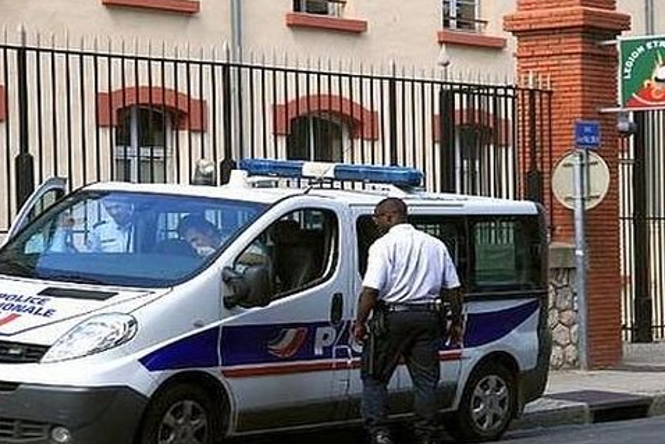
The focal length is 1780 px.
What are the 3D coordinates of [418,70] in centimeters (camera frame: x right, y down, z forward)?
(113, -200, 2352)

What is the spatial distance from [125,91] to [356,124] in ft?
9.08

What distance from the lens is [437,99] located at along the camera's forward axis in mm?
19339

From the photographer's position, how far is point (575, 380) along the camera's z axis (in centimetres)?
1822

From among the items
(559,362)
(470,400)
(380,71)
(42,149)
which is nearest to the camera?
(470,400)

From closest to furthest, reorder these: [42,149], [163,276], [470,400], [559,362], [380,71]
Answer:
[163,276]
[470,400]
[42,149]
[559,362]
[380,71]

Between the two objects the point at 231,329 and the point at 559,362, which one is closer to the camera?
the point at 231,329

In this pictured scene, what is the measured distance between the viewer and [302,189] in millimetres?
12467

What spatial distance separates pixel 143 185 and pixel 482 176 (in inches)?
312

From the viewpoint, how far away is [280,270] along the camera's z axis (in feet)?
38.7

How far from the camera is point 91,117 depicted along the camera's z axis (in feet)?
61.4

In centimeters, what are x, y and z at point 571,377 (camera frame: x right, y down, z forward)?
(248, 162, 1856)

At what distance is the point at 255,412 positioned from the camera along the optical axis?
1147cm

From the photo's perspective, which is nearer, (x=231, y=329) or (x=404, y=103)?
(x=231, y=329)

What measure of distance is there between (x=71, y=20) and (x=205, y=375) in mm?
9350

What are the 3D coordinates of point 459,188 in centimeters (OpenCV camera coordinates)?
(137, -36, 1923)

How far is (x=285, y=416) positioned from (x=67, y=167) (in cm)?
654

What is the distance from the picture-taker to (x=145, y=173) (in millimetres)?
19182

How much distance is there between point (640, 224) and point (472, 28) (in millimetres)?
3742

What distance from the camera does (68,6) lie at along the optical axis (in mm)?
19624

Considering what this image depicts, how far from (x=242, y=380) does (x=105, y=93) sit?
8.37 metres

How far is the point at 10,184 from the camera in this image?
15.4 metres
